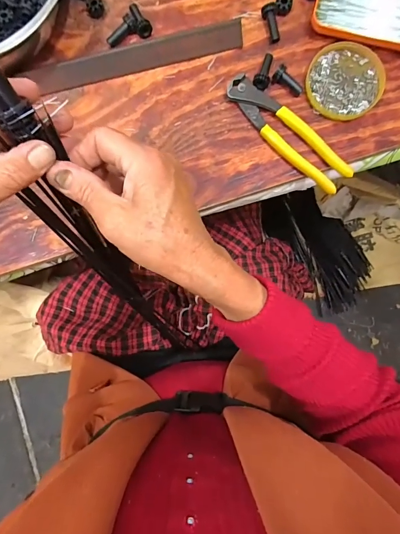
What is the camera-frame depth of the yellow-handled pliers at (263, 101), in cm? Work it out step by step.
Edges: (228, 83), (335, 188)
True size across the view ~ 16.5 cm
Apparent size = sqrt((335 - 228)**2 + (188 - 83)**2) = 150 px
Focal length ~ 340 px
Depth = focal length * true size / apparent size = 340 * 16.5 / 150 = 37.4 cm
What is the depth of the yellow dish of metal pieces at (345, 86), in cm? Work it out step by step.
Edges: (305, 81), (385, 81)
True size across the view ~ 9.1 cm
Apparent size = 385 - 305 = 80 px
Depth = focal length * true size / apparent size = 340 * 9.1 / 80 = 38.7 cm
